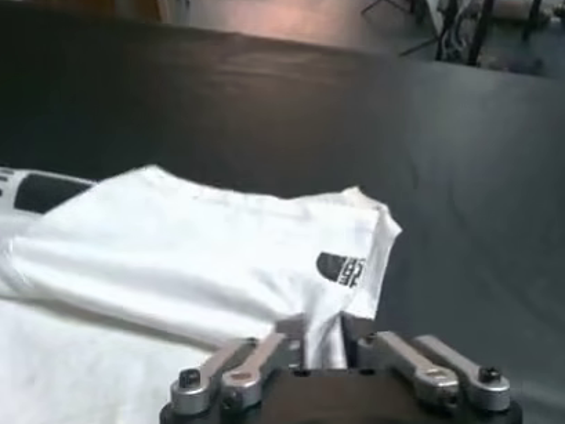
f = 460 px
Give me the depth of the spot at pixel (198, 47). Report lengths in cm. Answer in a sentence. The camera sees the spot at pixel (198, 47) at a depth of 54.9 centimetres.
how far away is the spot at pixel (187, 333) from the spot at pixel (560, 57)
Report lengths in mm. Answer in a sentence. The distance from the spot at pixel (560, 57) to the spot at pixel (187, 333) is 3076 millimetres.
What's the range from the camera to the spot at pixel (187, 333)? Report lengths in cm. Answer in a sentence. The z-distance from the camera to the spot at pixel (187, 333) is 26.1 centimetres.
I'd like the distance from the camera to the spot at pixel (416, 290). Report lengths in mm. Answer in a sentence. The spot at pixel (416, 290) sits 277 millimetres from the camera.
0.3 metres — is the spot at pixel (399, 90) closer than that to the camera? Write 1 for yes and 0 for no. 0
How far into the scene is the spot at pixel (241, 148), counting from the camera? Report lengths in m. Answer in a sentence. The spot at pixel (241, 148) appears at a camera distance of 0.390 metres.
